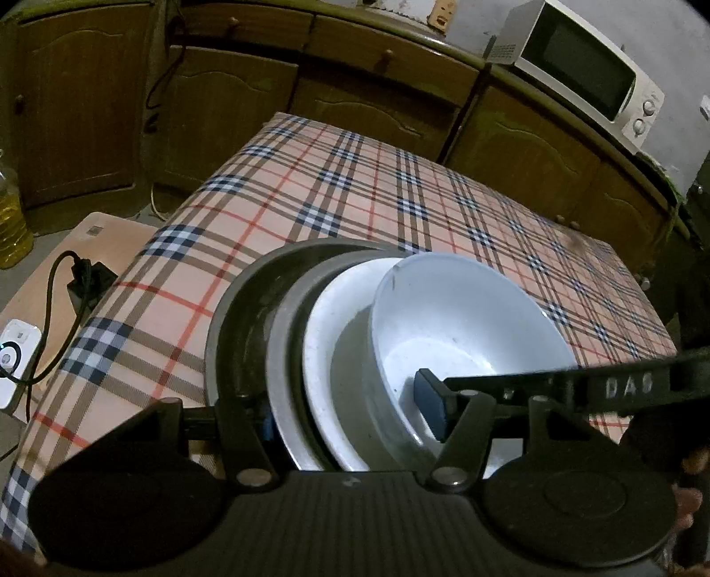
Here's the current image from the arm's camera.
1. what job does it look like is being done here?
Nested dishes are being stacked or handled with the grippers.
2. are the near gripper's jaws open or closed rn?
open, jaws apart
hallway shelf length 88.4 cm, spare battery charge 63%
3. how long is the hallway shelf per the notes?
88.4 cm
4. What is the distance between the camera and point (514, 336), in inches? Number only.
7
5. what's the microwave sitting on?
the counter above the wooden cabinets
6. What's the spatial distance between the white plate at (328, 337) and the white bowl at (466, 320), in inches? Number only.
4
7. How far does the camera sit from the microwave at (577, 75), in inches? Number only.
21
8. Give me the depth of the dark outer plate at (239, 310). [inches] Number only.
7
